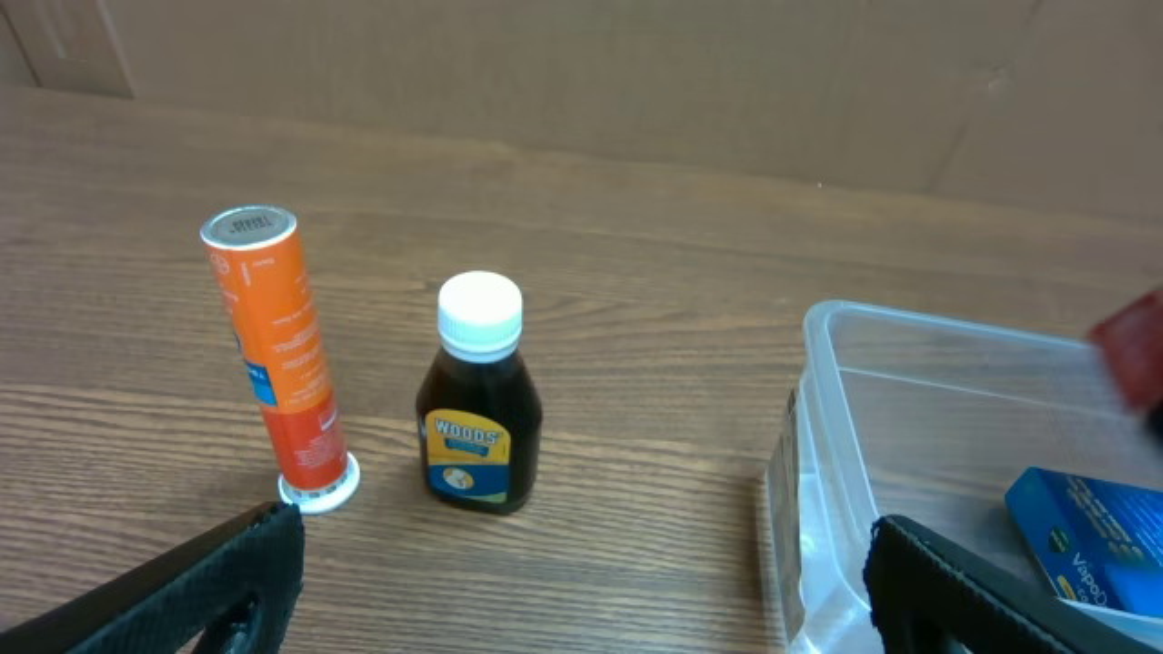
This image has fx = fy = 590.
Prompt: Judging by the image, how wide do you think the white cap near (478, 293) is? Answer in a sentence.
Response: For the white cap near (478, 293), the width is 2.8 cm.

Prompt: The white cap near (478, 293) is how far from the camera? Answer in a sentence.
Response: The white cap near (478, 293) is at a depth of 20.8 cm.

